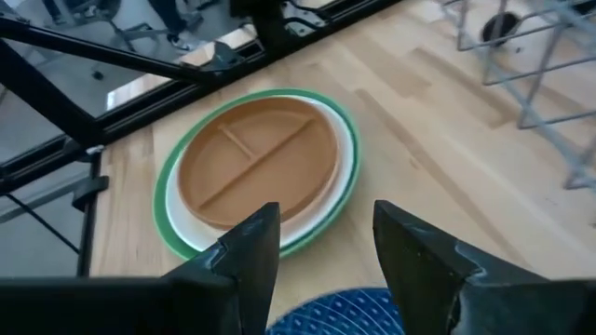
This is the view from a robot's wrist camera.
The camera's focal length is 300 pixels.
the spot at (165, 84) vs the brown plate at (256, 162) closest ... the brown plate at (256, 162)
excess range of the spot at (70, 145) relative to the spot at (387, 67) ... 7.7 cm
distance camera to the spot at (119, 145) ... 52.2 cm
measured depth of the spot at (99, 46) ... 47.1 cm
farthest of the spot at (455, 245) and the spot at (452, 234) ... the spot at (452, 234)
